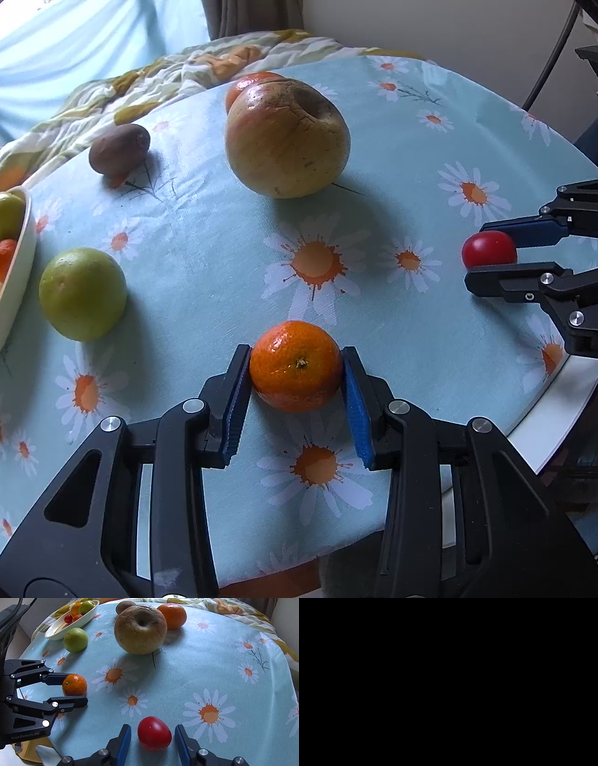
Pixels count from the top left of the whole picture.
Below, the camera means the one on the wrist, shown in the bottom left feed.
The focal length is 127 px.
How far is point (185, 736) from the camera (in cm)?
9.6
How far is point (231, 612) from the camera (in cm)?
54.3
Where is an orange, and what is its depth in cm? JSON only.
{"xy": [172, 615], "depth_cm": 17.3}
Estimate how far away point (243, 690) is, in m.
0.135
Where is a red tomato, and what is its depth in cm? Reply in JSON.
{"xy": [153, 733], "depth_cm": 10.2}
